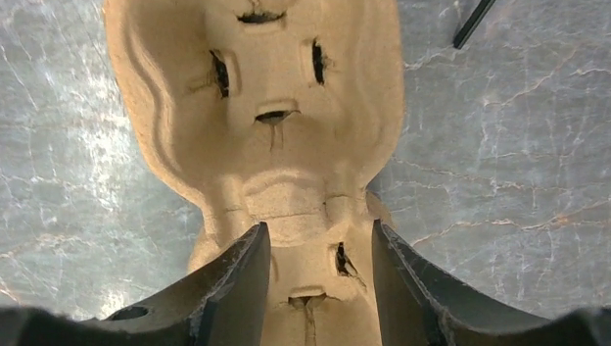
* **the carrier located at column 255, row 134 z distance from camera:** 20.0 cm.
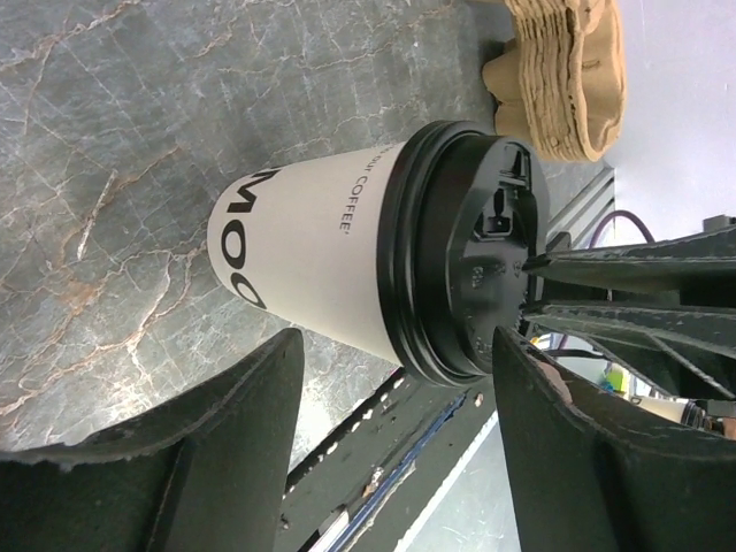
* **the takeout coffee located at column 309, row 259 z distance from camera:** 16.5 cm.
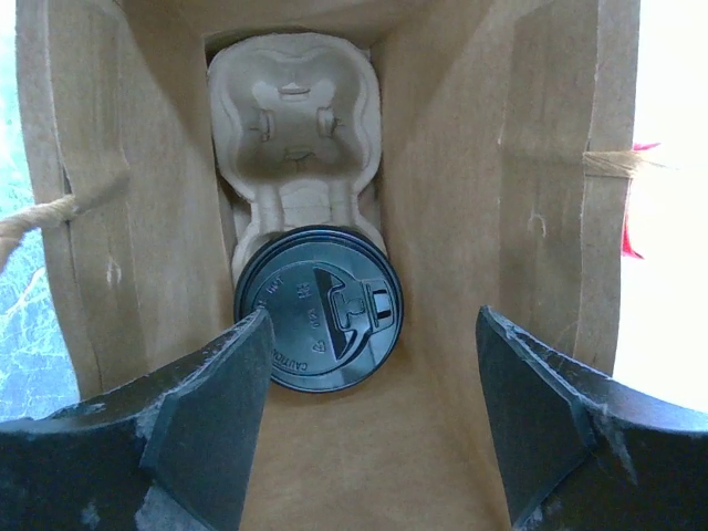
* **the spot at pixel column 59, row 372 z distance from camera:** 30.8 cm.
